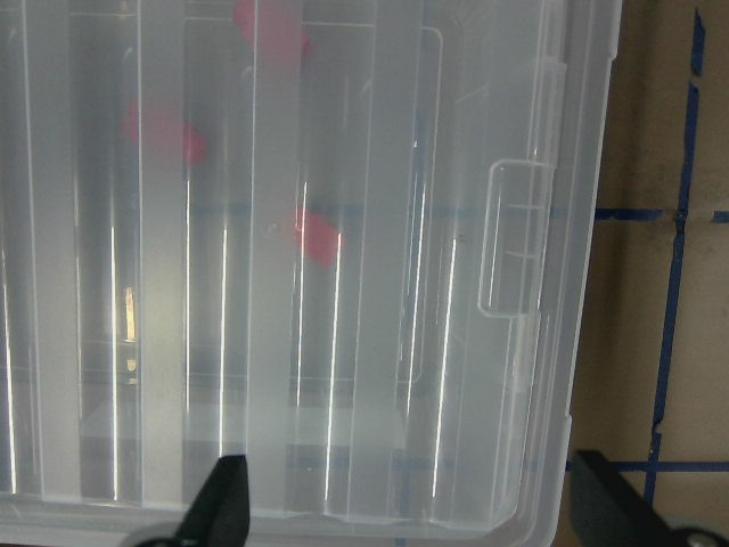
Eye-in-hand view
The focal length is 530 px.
**Question:** which is deeper the spot at (596, 282) or the spot at (232, 463)
**Answer:** Of the spot at (596, 282) and the spot at (232, 463), the one farther from the camera is the spot at (596, 282).

**Question:** which one closer to camera, the spot at (340, 98) or the spot at (695, 291)?
**Answer:** Between the spot at (340, 98) and the spot at (695, 291), the one closer to the camera is the spot at (340, 98).

**Question:** how far away is the spot at (655, 459) from the camera in this shot
Answer in centimetres.
**Answer:** The depth of the spot at (655, 459) is 49.3 centimetres.

